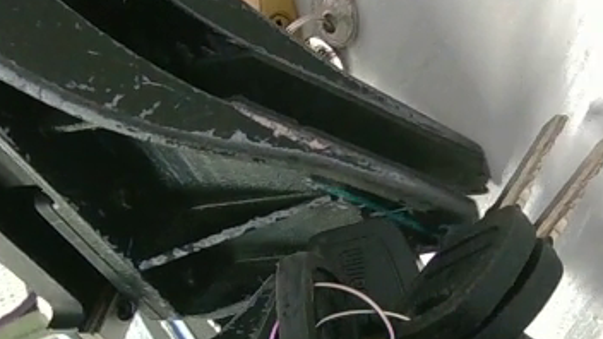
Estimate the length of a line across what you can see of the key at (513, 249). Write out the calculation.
Real span ≈ 1.7 cm
Edge pixels: (478, 222), (557, 283)
Span in the image = √((557 − 478)² + (283 − 222)²) = 100 px
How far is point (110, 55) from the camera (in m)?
0.124
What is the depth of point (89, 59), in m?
0.120
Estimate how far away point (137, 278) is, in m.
0.155
